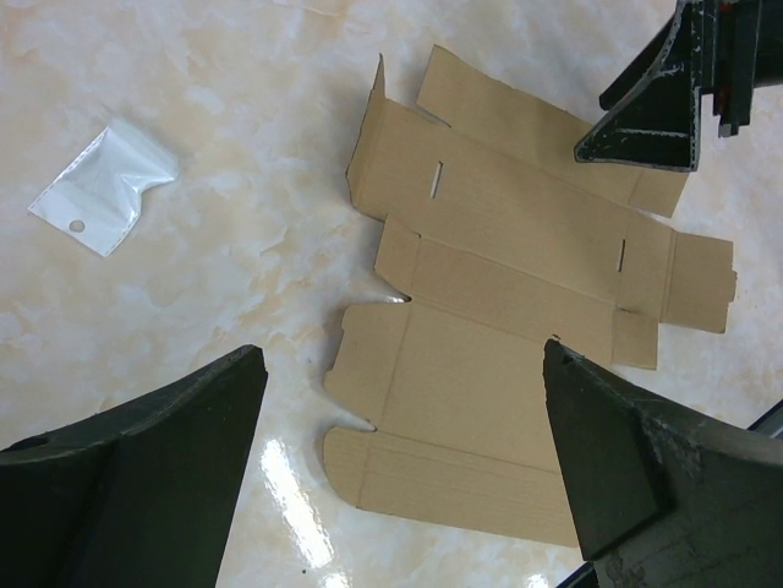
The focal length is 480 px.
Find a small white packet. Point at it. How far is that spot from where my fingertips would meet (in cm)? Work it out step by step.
Where the fingertips would meet: pixel (400, 356), depth ≈ 14.9 cm
Small white packet: pixel (91, 202), depth ≈ 28.0 cm
Ahead = object depth - fingertip depth = 28.0 - 14.9 = 13.1 cm
Right of the fingertips ≈ -18.2 cm
Down from the fingertips ≈ -7.3 cm
Distance = sqrt(ahead^2 + right^2 + down^2) = sqrt(13.1^2 + (-18.2)^2 + (-7.3)^2) = 23.6 cm
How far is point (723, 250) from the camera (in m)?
0.446
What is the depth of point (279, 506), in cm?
29.4
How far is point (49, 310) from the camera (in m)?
0.269
